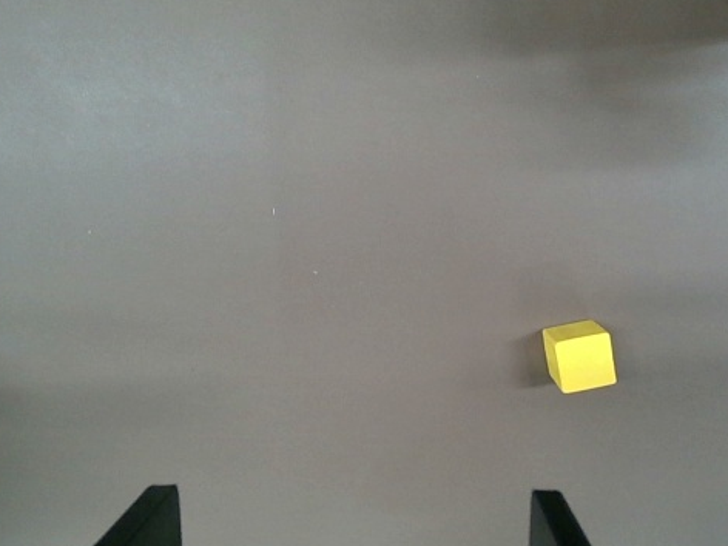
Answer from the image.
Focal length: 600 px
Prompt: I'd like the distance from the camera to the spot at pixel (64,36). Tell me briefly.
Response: Depth: 544 millimeters.

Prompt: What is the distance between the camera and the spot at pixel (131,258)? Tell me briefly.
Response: About 576 millimeters.

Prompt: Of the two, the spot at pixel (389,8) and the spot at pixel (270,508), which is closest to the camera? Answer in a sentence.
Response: The spot at pixel (389,8) is closest.

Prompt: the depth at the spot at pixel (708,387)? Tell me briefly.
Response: Roughly 558 millimeters.

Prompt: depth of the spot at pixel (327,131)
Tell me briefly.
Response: 542 millimeters, roughly.

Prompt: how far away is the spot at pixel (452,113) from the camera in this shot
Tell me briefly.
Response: About 532 millimeters from the camera.

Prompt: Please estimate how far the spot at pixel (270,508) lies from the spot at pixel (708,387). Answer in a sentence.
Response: That's roughly 454 millimeters.

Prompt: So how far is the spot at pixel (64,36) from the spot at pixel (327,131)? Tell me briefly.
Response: 246 millimeters or so.

